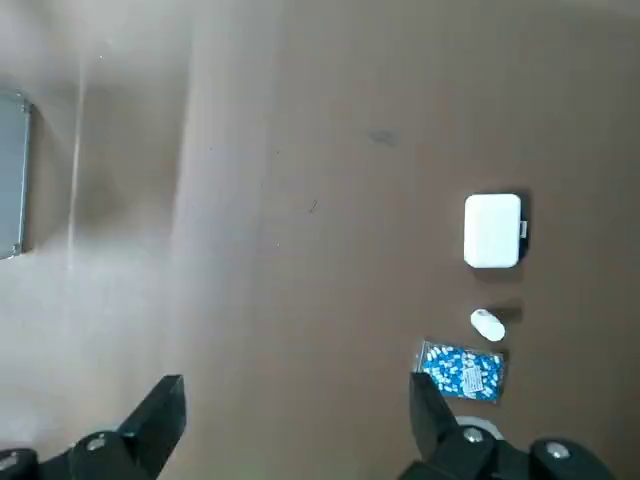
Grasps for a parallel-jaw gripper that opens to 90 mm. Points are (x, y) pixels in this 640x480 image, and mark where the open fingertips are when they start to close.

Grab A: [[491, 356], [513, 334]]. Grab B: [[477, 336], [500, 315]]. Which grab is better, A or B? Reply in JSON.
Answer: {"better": "B", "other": "misses"}

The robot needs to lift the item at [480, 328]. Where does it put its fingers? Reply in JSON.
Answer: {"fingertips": [[474, 335], [498, 311]]}

